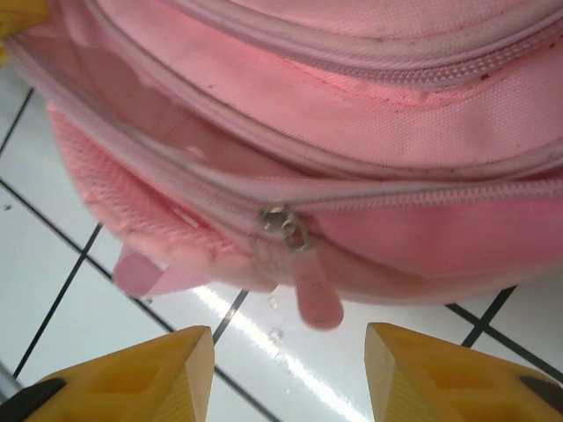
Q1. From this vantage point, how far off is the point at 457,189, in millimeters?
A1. About 92 millimeters from the camera.

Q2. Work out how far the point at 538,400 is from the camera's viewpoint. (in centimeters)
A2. 5.6 centimeters or so.

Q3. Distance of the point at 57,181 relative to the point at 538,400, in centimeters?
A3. About 25.5 centimeters.

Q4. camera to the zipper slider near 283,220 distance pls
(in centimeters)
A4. 9.8 centimeters from the camera.

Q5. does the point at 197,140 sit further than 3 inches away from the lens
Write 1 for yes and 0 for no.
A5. 1

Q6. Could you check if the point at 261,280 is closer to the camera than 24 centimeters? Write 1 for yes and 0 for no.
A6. 1

